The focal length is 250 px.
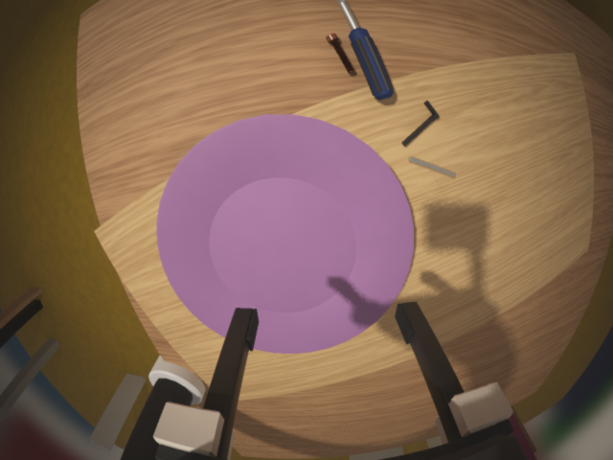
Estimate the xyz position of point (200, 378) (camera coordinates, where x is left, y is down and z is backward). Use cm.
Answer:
(15.5, 21.6, -30.0)

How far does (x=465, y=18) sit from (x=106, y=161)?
38.3 cm

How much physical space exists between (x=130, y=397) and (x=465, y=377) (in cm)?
201.5

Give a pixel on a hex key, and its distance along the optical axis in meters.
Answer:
(422, 125), 0.181 meters

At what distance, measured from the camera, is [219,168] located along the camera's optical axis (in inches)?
7.39

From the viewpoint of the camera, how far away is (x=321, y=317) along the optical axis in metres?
0.24

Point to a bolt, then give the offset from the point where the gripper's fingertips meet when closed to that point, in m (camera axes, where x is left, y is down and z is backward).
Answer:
(339,52), offset (-0.014, -0.182, -0.037)

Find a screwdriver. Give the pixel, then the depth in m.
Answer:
(368, 57), 0.152 m

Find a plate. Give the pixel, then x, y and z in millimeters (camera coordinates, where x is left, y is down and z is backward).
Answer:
(285, 232), at (18, 2, -214)

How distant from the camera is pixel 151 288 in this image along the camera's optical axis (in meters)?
0.24

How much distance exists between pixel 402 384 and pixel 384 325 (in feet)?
0.47

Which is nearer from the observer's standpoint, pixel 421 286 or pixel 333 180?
pixel 333 180

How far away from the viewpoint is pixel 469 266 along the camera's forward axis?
23.2 centimetres

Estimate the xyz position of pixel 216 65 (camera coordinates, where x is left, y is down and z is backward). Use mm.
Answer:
(74, -137, -168)

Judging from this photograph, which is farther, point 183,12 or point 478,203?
point 478,203

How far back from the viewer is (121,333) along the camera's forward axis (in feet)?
4.08

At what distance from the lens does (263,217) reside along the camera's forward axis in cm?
20.9

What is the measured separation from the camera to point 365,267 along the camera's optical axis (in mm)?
222

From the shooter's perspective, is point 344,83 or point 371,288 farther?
point 371,288

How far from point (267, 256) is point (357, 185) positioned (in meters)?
0.10

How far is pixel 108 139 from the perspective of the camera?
0.608 feet
